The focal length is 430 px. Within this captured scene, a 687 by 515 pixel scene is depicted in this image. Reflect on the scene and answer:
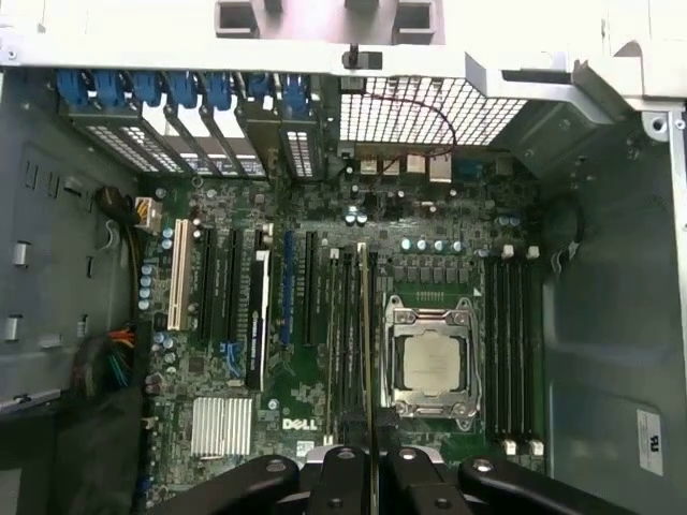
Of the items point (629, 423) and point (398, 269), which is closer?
point (629, 423)

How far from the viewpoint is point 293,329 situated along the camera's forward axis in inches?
13.23

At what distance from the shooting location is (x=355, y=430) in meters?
0.144

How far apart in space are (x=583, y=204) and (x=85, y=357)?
13.57 inches

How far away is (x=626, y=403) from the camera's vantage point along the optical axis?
0.795ft

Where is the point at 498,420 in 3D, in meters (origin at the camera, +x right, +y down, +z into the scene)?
(0.121, 0.122, 0.328)

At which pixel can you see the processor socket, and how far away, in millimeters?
[436,361], 328 millimeters

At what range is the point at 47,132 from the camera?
0.234 meters

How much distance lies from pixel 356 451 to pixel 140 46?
0.668 feet

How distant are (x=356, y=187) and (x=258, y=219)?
8.4 centimetres

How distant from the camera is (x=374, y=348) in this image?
1.091 ft

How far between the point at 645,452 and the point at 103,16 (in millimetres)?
527

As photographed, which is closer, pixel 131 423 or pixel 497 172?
pixel 131 423

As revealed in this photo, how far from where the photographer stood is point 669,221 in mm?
212

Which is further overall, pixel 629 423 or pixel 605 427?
pixel 605 427

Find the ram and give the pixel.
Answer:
(365, 343)

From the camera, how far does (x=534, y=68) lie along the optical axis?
0.726ft

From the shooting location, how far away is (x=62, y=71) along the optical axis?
0.213 m

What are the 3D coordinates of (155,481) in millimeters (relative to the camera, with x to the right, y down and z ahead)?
(-143, 166, 320)
